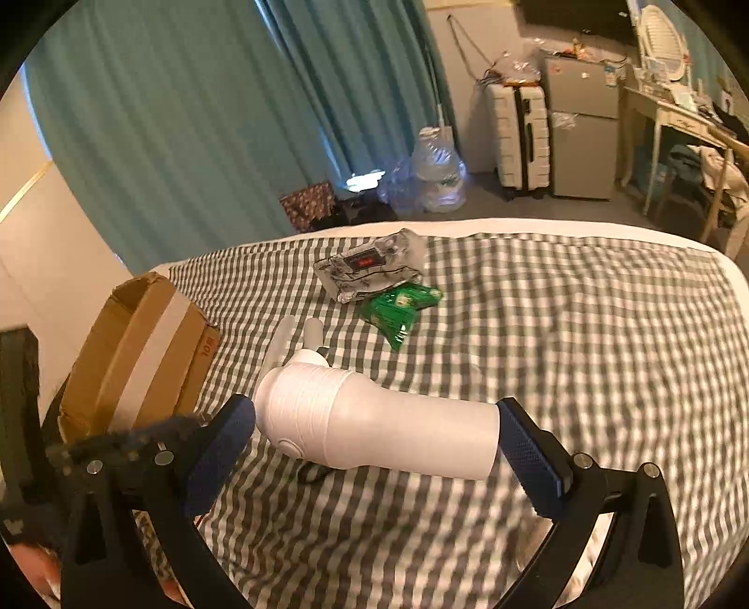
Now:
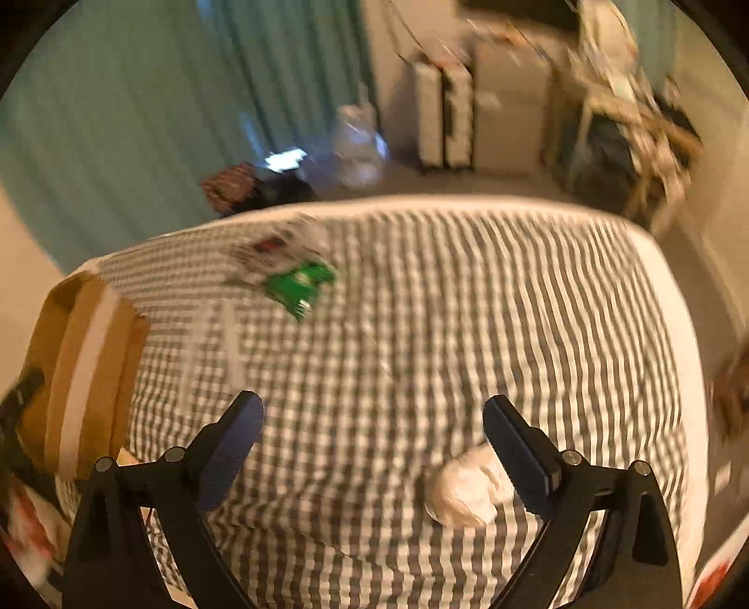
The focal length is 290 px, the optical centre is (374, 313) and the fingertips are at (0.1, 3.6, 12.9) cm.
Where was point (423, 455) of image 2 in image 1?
[523, 505]
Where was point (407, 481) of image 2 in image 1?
[501, 533]
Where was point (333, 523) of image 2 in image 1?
[409, 573]
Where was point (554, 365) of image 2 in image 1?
[659, 405]
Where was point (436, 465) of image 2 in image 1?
[535, 517]
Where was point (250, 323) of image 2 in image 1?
[338, 345]
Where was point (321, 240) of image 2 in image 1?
[423, 259]
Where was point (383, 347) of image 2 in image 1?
[490, 383]
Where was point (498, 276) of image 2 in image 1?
[608, 307]
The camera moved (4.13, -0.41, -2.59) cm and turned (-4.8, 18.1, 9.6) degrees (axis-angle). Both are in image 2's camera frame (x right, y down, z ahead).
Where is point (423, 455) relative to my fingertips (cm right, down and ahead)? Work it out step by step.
Same point in image 1: (523, 505)
Lens distortion: too large to triangulate
Depth by eye ~ 22.2 cm
Right of the camera ~ 4.2 cm
Down from the camera ~ 12.0 cm
Offset = (right, down, depth) - fingertips = (4.2, 12.0, 22.2) - (0.1, 3.6, 12.9) = (4.1, 8.4, 9.3) cm
Would closing now pinch that exact spot? no
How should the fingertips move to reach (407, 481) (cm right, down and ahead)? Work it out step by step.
Same point in image 1: (501, 533)
Lens distortion: too large to triangulate
Depth by eye ~ 21.1 cm
Right of the camera ~ 2.8 cm
Down from the camera ~ 13.9 cm
Offset = (right, down, depth) - fingertips = (2.8, 13.9, 21.1) - (0.1, 3.6, 12.9) = (2.7, 10.3, 8.2) cm
Would closing now pinch that exact spot? no
